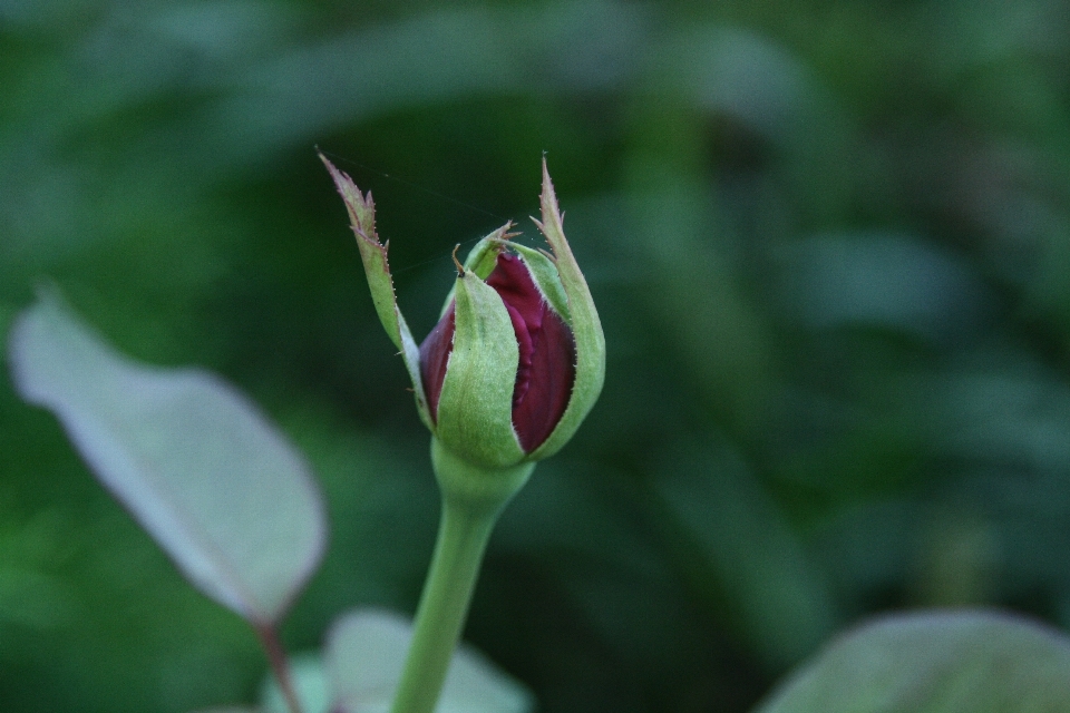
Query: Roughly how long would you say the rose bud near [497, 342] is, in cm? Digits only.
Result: 3.9
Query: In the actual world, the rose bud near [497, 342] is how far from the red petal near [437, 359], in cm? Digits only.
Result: 0.8
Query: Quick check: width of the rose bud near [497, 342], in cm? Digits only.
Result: 2.1
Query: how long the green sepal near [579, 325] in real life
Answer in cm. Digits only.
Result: 2.8
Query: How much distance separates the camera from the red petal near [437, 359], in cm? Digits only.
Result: 17.3
